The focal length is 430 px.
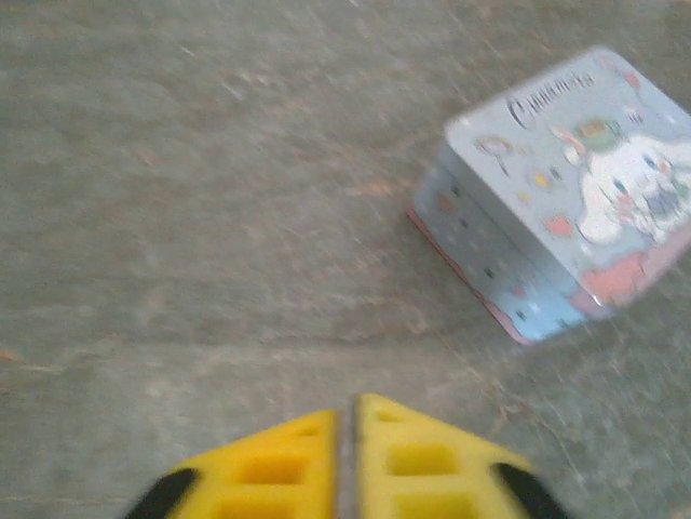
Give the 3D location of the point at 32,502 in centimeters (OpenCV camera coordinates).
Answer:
(-13.6, 10.7, 18.7)

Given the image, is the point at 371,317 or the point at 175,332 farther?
the point at 371,317

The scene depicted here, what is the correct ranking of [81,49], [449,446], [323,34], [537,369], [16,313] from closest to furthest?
[449,446] → [16,313] → [537,369] → [81,49] → [323,34]

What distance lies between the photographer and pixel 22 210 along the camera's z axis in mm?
244

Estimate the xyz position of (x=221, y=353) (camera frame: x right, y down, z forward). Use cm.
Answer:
(-6.4, 5.0, 23.0)

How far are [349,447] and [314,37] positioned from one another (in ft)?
1.04

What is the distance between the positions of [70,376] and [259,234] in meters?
0.13

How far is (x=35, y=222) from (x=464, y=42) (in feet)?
1.23

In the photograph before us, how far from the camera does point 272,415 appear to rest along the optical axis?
0.726 ft

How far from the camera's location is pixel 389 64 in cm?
35.8

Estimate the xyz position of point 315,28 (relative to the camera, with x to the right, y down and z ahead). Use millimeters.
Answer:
(-21, -198, 361)

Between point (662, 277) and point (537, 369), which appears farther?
point (662, 277)

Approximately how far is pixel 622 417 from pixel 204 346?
0.25m

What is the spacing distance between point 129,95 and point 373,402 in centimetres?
29.8

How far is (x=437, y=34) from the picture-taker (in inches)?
15.33

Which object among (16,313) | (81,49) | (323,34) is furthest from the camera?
(323,34)

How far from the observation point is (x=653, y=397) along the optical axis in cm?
26.7

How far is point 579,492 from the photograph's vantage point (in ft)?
0.76

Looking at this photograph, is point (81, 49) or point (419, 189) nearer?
point (419, 189)

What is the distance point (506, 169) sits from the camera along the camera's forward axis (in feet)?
0.74

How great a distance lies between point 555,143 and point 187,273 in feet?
0.73

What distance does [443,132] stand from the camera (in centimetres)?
33.4

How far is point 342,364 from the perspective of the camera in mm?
240
